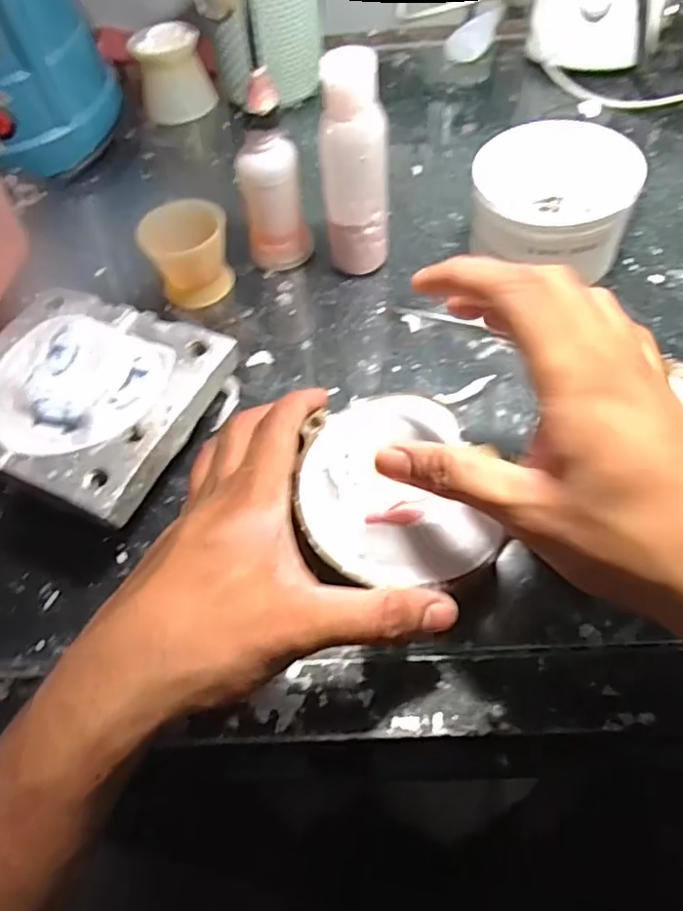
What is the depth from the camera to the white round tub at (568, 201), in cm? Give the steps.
Edges: (471, 178), (646, 178)
True span across the line of sight ≈ 10.8 cm
Span in pixels = 646 − 471 = 175 px
Focal length ≈ 620 px
Depth = focal length × true span ÷ span in pixels = 620 × 10.8 ÷ 175 = 38.3 cm
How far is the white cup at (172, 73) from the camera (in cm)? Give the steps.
Edges: (158, 23), (186, 123)
True span across the line of sight ≈ 8.8 cm
Span in pixels = √((186 − 158)² + (123 − 23)²) = 104 px
Depth = focal length × true span ÷ span in pixels = 620 × 8.8 ÷ 104 = 52.5 cm
